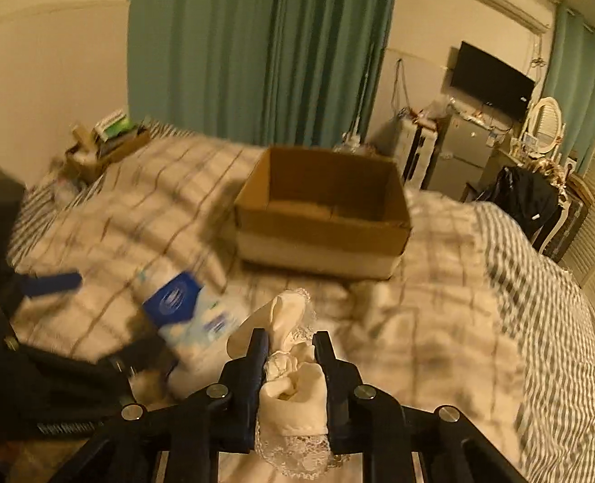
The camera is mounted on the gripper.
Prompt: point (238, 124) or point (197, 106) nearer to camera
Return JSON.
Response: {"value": "point (197, 106)"}

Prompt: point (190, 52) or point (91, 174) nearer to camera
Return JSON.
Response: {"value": "point (91, 174)"}

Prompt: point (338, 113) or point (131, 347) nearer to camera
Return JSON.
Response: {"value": "point (131, 347)"}

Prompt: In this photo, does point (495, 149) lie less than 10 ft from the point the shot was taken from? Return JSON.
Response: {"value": true}

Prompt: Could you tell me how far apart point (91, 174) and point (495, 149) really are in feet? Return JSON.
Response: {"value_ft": 8.4}

